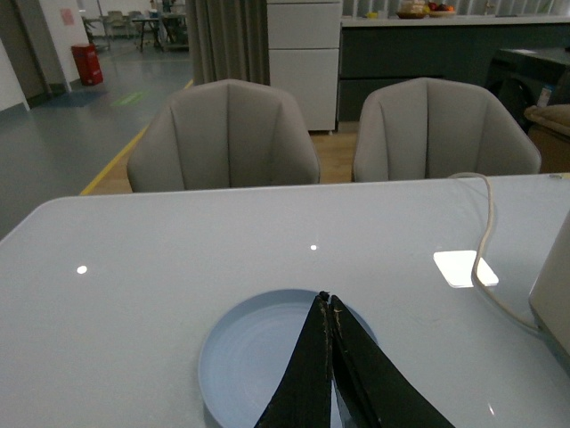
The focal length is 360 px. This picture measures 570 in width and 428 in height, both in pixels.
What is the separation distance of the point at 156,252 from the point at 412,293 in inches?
16.01

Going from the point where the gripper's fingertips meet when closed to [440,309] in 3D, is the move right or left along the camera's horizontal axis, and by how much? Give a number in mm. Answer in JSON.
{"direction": "right", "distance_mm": 194}

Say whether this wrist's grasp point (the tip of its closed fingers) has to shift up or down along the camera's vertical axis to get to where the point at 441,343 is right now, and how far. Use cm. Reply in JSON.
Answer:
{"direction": "down", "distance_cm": 12.6}

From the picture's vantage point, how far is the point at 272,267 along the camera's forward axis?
1.792 feet

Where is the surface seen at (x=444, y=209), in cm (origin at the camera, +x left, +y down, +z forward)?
(-30.5, -2.0, 67.9)

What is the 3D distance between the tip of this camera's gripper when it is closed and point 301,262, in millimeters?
458

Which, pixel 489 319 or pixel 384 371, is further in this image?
pixel 489 319

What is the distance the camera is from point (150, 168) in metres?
0.877

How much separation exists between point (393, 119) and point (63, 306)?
0.809m

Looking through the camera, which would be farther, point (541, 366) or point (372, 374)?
point (541, 366)

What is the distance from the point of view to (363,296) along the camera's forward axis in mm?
487

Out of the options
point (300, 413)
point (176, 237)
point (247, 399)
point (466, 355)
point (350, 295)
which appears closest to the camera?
point (300, 413)

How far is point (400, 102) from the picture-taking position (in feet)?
3.000

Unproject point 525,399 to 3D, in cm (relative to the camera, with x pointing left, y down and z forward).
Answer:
(-24.7, 18.5, 36.3)

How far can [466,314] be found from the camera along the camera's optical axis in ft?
1.494

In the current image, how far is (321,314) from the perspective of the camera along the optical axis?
3.47 inches

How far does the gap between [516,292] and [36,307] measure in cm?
66.5

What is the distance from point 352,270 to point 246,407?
10.07 inches

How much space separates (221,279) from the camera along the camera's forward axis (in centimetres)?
52.7

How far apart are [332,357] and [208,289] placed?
0.451m

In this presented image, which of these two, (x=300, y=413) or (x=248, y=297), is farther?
(x=248, y=297)

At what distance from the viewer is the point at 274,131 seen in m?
0.899

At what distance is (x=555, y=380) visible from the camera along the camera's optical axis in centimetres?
37.9

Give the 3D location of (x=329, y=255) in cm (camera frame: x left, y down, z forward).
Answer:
(-7.1, 5.8, 56.9)

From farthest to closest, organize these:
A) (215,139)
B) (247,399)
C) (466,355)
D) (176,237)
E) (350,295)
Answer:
(215,139), (176,237), (350,295), (466,355), (247,399)

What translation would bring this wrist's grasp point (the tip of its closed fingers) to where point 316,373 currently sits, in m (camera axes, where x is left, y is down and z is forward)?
(0.003, 0.009, -0.032)

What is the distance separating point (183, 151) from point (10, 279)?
50.4 cm
